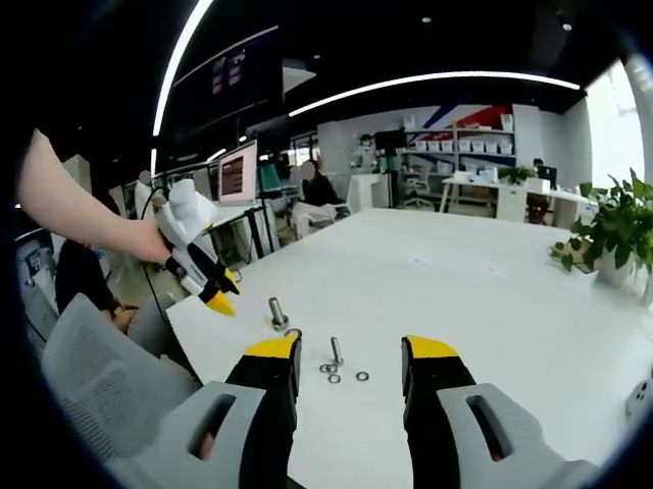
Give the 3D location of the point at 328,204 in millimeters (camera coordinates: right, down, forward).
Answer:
(-191, -480, 2610)

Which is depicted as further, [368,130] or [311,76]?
[368,130]

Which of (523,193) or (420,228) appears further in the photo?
(523,193)

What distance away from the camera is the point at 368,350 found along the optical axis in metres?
0.323

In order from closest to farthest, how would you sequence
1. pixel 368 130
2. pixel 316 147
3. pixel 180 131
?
pixel 180 131, pixel 368 130, pixel 316 147

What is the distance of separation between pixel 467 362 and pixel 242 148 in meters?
0.972

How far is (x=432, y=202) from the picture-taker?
4480 mm

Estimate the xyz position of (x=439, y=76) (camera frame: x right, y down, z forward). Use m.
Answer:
(1.745, -3.048, 2.765)

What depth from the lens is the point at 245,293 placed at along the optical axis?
52.5 centimetres

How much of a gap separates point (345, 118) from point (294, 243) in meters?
6.228

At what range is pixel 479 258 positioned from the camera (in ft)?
1.848

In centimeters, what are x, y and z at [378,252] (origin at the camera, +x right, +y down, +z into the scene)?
(11.1, 2.9, 69.3)

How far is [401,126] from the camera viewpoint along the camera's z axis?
16.863 ft

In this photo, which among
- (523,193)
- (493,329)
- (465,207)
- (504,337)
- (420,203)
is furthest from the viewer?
(420,203)

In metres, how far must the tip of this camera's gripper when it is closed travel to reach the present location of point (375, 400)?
0.191

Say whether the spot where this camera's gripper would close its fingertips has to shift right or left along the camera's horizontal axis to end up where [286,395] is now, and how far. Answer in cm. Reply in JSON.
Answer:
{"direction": "left", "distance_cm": 3.2}

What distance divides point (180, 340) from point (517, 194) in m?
3.248

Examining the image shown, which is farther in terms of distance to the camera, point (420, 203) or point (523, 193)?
point (420, 203)

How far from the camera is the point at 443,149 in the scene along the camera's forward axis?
466.9cm

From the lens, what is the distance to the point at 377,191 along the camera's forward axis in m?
4.166

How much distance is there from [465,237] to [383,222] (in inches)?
15.54

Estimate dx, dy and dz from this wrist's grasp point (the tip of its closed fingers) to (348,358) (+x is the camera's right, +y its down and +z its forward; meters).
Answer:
(-0.004, 0.130, 0.186)

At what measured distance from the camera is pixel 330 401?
23.7 cm

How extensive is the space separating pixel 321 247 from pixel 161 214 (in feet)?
1.969

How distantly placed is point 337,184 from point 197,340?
2537 millimetres

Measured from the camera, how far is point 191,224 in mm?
222

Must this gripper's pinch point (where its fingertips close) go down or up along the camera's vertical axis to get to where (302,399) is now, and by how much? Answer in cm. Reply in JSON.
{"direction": "down", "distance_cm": 16.6}
